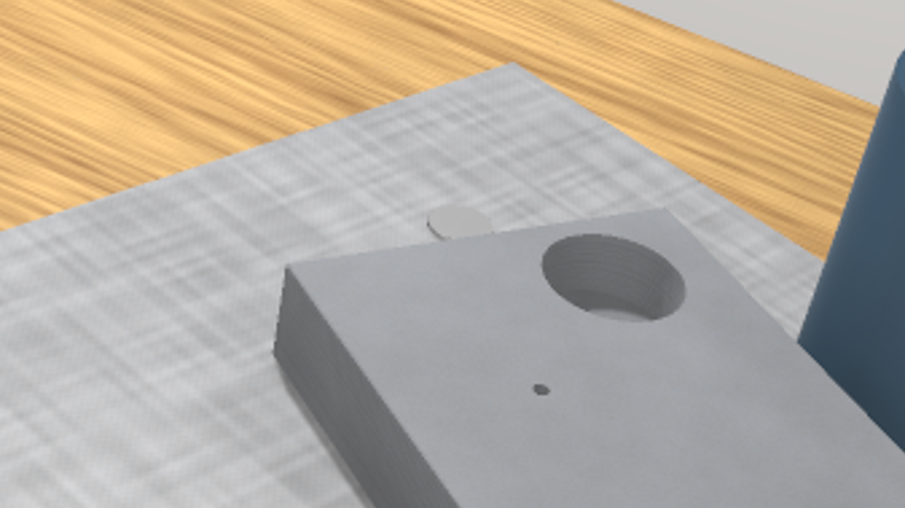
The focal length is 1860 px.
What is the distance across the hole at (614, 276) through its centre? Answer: 41 millimeters
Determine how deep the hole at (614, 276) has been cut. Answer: 20 millimeters
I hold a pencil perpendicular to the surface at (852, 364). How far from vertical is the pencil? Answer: 90 deg
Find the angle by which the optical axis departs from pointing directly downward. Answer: 56 deg
